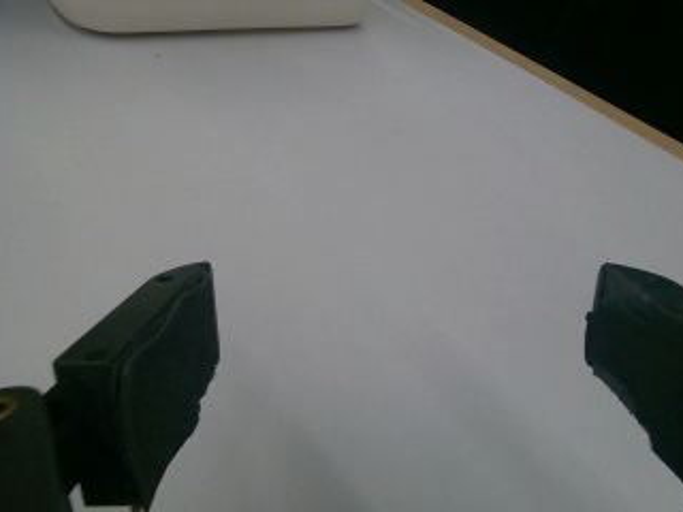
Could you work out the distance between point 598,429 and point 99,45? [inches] The distance is about 13.2 inches.
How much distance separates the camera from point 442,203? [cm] 24.3 centimetres from the camera.
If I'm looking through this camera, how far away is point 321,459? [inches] It's 5.5 inches away.
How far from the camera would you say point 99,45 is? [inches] Roughly 11.5 inches.
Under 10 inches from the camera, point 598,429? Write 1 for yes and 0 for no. 1
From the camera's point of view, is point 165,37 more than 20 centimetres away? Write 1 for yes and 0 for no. 1
